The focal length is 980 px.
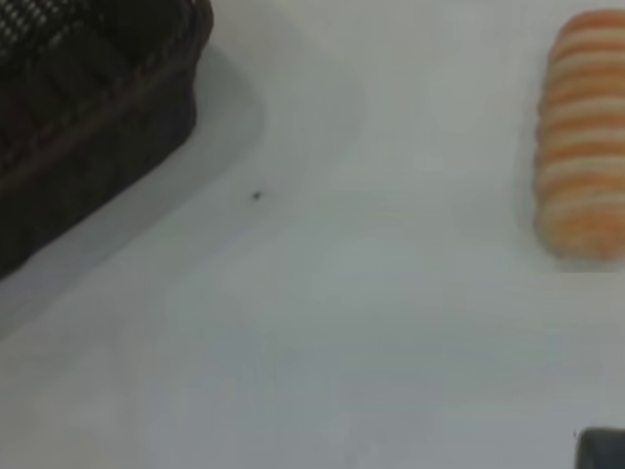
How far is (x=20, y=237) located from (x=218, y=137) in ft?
0.42

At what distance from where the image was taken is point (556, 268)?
490 mm

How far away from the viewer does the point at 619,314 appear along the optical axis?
469 millimetres

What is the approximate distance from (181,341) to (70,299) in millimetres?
76

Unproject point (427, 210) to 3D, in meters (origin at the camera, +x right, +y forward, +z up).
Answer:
(0.062, 0.527, 0.013)

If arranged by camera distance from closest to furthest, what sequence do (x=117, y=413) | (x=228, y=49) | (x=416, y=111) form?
1. (x=117, y=413)
2. (x=416, y=111)
3. (x=228, y=49)

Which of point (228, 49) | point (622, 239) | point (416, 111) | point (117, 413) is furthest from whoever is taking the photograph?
point (228, 49)

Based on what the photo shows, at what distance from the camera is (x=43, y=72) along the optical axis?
23.78 inches

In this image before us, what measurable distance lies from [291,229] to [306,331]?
6.4cm

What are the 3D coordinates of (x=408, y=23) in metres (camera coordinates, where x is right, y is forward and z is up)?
(0.058, 0.601, 0.128)

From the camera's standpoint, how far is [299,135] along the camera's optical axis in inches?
22.66

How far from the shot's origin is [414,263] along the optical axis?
0.51 metres

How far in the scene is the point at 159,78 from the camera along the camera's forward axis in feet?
1.62

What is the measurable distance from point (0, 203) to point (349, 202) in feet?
0.59

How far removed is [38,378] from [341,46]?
0.26 meters

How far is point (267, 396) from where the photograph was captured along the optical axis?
0.49 meters

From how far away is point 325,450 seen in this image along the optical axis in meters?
0.47

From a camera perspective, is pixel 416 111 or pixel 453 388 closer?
pixel 453 388

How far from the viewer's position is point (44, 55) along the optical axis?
2.006ft

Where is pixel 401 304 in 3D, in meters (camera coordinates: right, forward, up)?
(0.045, 0.501, -0.036)

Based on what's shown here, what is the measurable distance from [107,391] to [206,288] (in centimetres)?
7.5
